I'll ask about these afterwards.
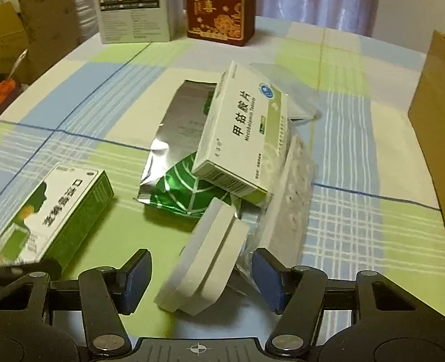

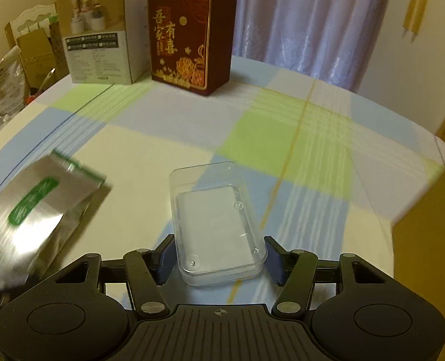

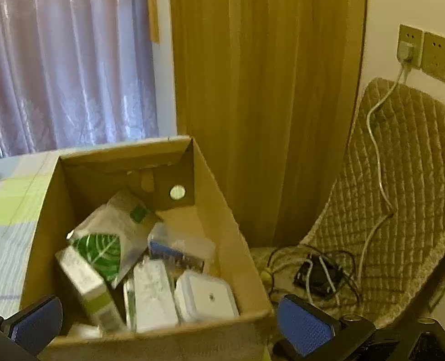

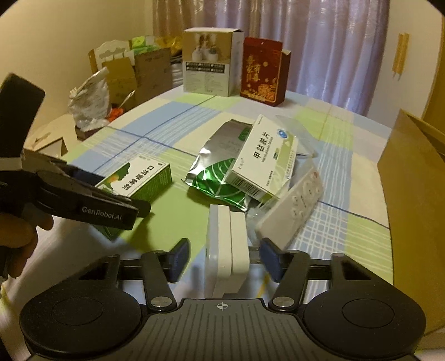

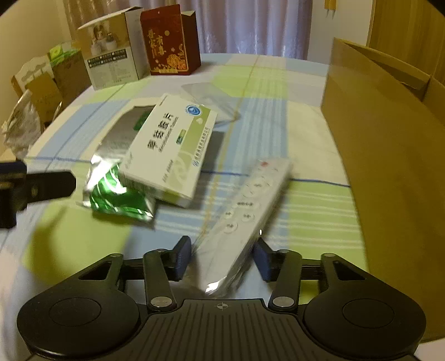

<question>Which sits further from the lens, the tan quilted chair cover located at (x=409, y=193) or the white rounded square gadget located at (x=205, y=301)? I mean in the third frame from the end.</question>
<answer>the tan quilted chair cover</answer>
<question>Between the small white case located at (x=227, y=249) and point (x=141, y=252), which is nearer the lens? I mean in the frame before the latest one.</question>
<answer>the small white case located at (x=227, y=249)</answer>
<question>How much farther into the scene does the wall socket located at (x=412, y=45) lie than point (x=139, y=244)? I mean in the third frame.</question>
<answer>21 centimetres</answer>
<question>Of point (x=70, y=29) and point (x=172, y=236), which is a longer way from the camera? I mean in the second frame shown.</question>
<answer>point (x=70, y=29)</answer>
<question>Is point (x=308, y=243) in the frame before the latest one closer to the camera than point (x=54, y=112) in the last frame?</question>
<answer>yes</answer>
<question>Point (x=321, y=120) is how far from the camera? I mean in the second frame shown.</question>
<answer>29 centimetres</answer>
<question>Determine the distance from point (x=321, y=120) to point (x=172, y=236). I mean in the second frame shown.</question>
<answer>26 centimetres</answer>
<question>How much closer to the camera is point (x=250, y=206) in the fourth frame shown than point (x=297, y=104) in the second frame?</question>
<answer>7 centimetres</answer>
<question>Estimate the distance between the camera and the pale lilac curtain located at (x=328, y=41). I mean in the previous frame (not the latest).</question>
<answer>95 centimetres</answer>
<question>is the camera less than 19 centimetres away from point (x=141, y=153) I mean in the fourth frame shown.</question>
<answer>no</answer>
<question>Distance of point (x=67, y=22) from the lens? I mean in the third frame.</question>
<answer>131 centimetres</answer>
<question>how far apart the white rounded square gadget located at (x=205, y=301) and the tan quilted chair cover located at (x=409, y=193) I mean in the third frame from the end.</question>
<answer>52 centimetres</answer>
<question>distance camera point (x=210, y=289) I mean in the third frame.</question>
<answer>35 centimetres</answer>
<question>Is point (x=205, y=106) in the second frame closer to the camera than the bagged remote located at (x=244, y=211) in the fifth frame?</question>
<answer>no</answer>
